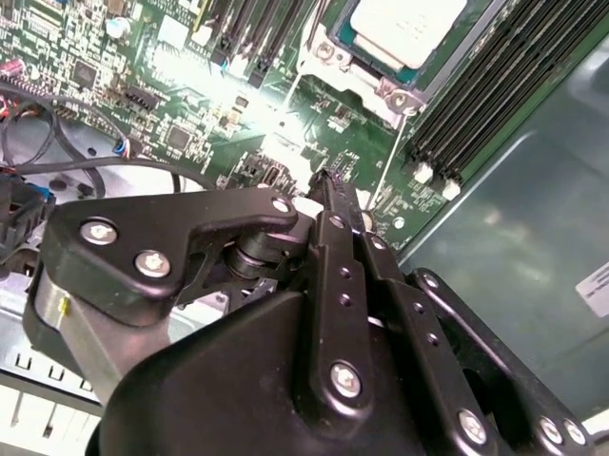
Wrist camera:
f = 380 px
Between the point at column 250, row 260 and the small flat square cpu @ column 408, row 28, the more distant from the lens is the small flat square cpu @ column 408, row 28.
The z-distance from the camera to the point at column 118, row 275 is 6.7 centimeters.
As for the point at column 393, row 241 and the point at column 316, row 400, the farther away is the point at column 393, row 241.
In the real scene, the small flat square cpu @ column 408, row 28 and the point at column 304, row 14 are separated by 5.2 centimeters, point to point.
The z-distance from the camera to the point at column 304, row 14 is 18.6 centimeters.
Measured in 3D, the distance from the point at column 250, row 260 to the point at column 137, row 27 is 15.6 centimeters.
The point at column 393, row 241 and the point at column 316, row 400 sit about 20.9 centimeters from each other.
